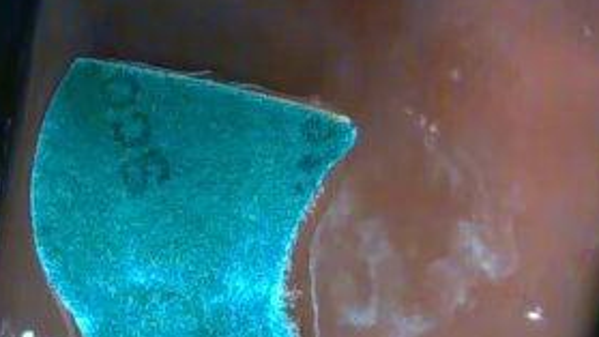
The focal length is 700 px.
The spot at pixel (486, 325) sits 213 millimeters from the camera.
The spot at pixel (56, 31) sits 177 millimeters from the camera.
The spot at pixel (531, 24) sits 207 millimeters from the camera.
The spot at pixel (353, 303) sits 201 millimeters from the camera.
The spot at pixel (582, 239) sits 219 millimeters from the camera.
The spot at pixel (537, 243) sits 215 millimeters from the camera.
